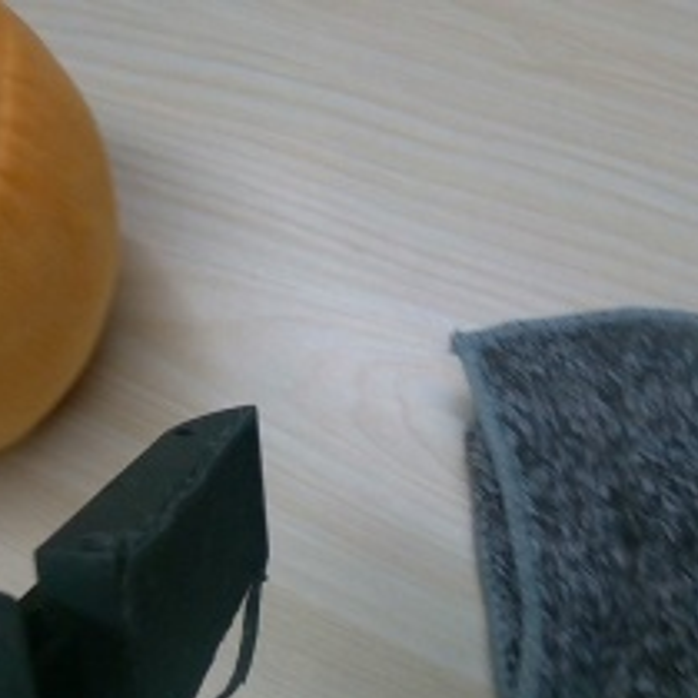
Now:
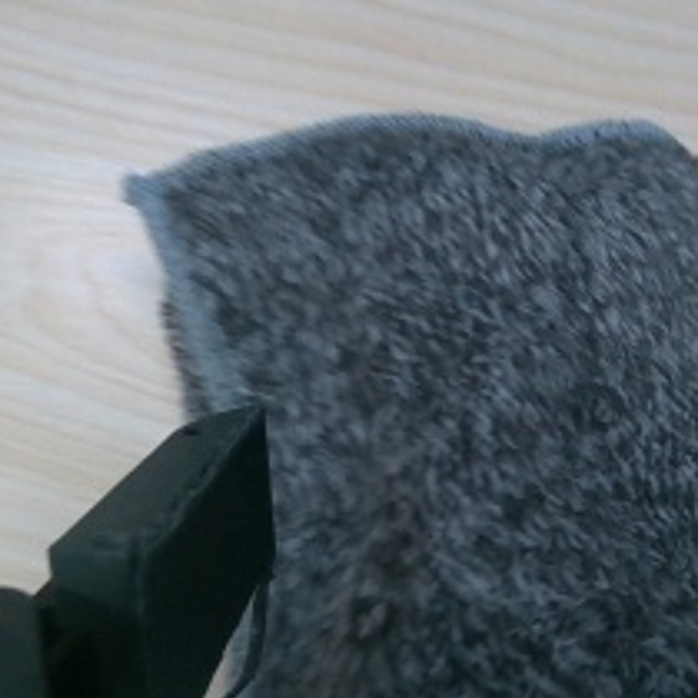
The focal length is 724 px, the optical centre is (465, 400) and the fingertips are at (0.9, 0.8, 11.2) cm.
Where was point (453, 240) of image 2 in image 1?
out of view
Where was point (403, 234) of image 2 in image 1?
[672, 410]
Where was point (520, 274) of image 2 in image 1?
out of view
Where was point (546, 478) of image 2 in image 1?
out of view
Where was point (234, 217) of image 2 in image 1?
[535, 376]
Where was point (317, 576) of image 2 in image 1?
[582, 666]
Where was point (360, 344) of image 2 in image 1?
[632, 490]
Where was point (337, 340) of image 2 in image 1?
[609, 483]
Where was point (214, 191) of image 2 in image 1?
[521, 353]
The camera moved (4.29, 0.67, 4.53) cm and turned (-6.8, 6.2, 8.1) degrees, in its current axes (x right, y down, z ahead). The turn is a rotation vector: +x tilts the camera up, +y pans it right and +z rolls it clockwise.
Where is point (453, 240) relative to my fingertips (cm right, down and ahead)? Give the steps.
Same point in image 1: out of view, so can't triangulate
Depth: about 14.9 cm
Right of the camera = (x - centre x) * depth / focal length = (453 - 465) * 14.9 / 724 = -0.2 cm
Down from the camera = (y - centre y) * depth / focal length = (240 - 400) * 14.9 / 724 = -3.3 cm
From the fingertips = (right, down, depth) - fingertips = (-0.2, -3.3, 14.9) - (0.9, 0.8, 11.2) = (-1.1, -4.1, 3.7) cm
Would closing now pinch that exact spot? no
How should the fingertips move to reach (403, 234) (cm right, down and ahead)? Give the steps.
Same point in image 1: (672, 410)
Lens distortion: small
Without the rotation = (672, 410) rotated by (6.8, -6.2, -8.1) degrees = (584, 301)
Parallax in x = 584 - 403 = 181 px
Pixels from centre = 584 - 465 = 119 px
Depth = (focal length * move right - pixels from centre * move ahead) / parallax = (724 * 4.29 - 119 * 4.53) / 181 = (3105.96 - 539.07) / 181 = 2566.89 / 181 = 14.2 cm
Right of the camera = (x - centre x) * depth / focal length = (403 - 465) * 14.2 / 724 = -1.2 cm
Down from the camera = (y - centre y) * depth / focal length = (234 - 400) * 14.2 / 724 = -3.3 cm
From the fingertips = (right, down, depth) - fingertips = (-1.2, -3.3, 14.2) - (0.9, 0.8, 11.2) = (-2.1, -4.1, 3.0) cm
Would closing now pinch that exact spot? no
